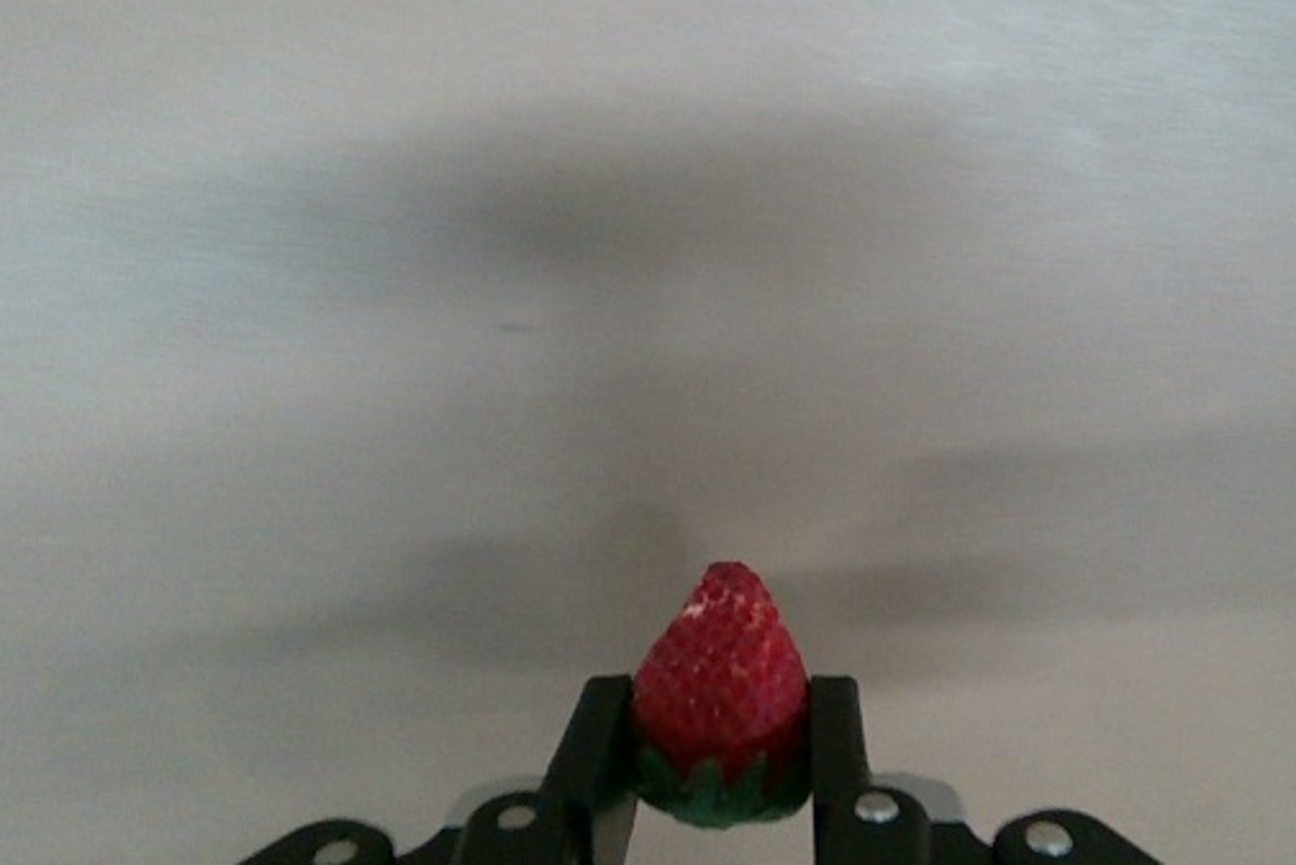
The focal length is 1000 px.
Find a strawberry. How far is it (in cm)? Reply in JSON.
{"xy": [719, 686], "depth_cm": 14.2}
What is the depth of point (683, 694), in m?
0.143
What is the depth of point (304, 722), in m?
0.220
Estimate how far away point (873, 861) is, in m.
0.106
